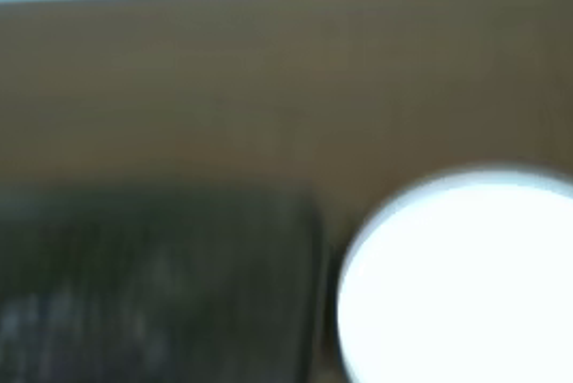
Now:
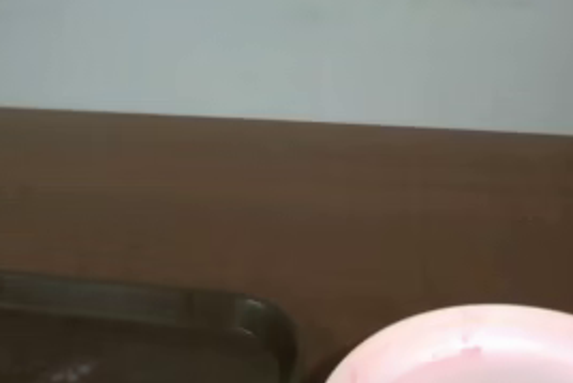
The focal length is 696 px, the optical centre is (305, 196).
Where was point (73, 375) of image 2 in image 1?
[156, 268]
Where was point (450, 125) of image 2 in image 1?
out of view
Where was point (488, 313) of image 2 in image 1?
[471, 190]
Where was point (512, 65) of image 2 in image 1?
out of view
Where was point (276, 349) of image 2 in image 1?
[308, 229]
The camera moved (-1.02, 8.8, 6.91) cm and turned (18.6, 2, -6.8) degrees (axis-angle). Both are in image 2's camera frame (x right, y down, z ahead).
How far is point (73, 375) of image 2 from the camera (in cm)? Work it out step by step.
In image 1: (156, 268)
Lens distortion: small
Corrected for the turn = (156, 268) rotated by (-18.6, -2, 6.8) degrees = (93, 492)
Parallax in y = 492 − 375 = 117 px
Pixels from centre = 492 − 196 = 296 px
Depth = (focal length × move down − pixels from centre × move ahead) / parallax = (696 × 8.8 − 296 × 6.91) / 117 = (6124.8 − 2045.36) / 117 = 4079.44 / 117 = 34.9 cm
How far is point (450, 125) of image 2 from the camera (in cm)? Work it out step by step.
In image 1: out of view, so can't triangulate
Depth by eye ≈ 62.9 cm
